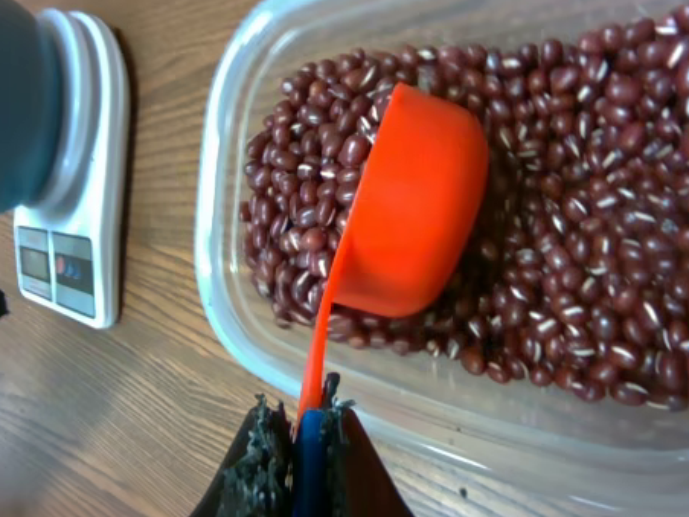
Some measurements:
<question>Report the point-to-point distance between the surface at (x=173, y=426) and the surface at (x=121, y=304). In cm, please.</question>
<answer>Around 9.6 centimeters.</answer>
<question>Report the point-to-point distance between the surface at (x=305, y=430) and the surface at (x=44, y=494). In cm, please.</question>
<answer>Around 44.4 centimeters.</answer>
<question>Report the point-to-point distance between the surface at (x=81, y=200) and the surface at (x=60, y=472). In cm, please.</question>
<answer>Around 22.8 centimeters.</answer>
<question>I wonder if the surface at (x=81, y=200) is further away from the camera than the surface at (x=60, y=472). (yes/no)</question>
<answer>No.</answer>
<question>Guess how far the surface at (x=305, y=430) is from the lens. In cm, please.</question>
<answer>Around 8.0 centimeters.</answer>
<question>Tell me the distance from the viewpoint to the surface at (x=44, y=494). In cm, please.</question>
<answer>Around 40.5 centimeters.</answer>
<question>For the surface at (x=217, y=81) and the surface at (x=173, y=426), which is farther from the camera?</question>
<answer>The surface at (x=173, y=426).</answer>
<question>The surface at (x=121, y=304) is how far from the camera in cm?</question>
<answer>Around 33.4 centimeters.</answer>
